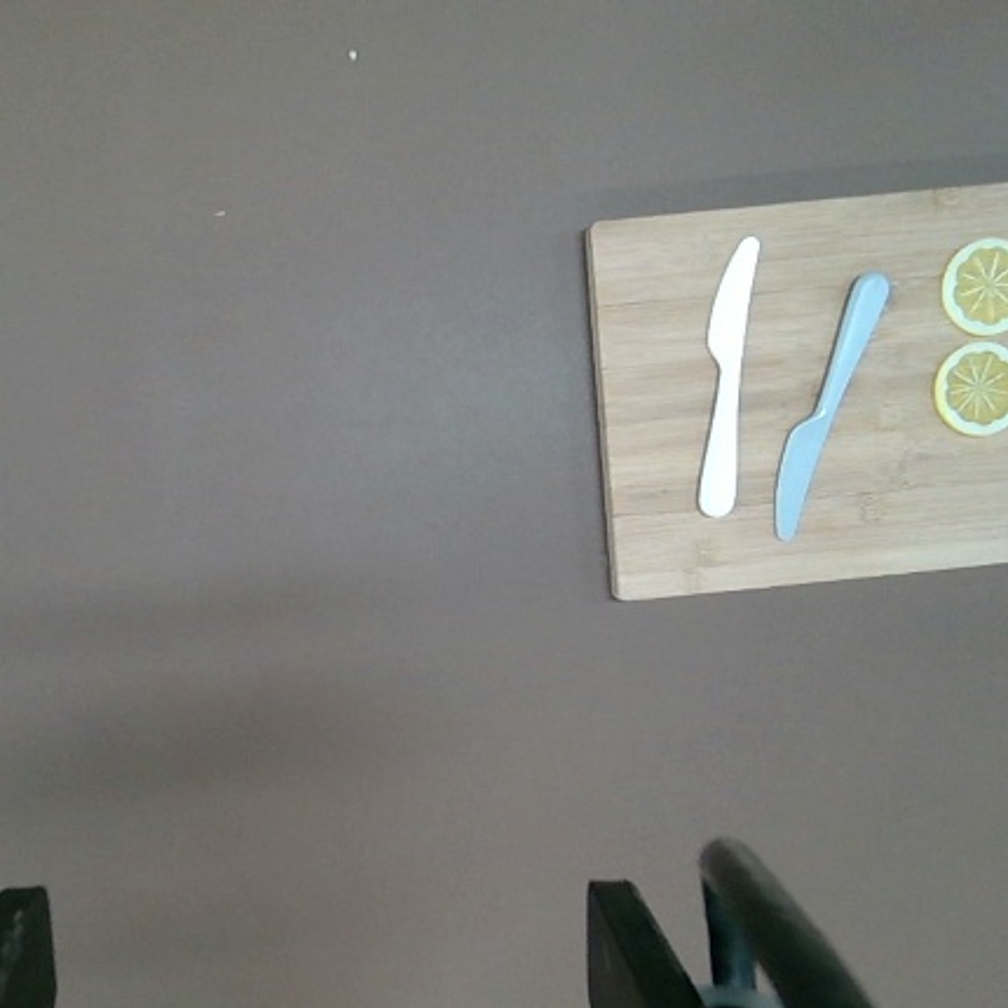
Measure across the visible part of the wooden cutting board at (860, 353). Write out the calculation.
True size ≈ 23.8 cm
Endpoints: (846, 200), (881, 574)
Apparent size = √((881 − 846)² + (574 − 200)²) = 376 px
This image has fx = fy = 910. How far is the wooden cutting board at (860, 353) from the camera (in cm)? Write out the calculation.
Depth = focal length × true size ÷ apparent size = 910 × 23.8 ÷ 376 = 57.6 cm
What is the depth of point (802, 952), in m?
0.103
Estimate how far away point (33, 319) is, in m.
0.574
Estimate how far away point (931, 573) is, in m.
0.596
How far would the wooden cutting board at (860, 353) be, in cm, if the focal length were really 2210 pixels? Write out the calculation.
Depth = focal length × true size ÷ apparent size = 2210 × 23.8 ÷ 376 = 139.9 cm
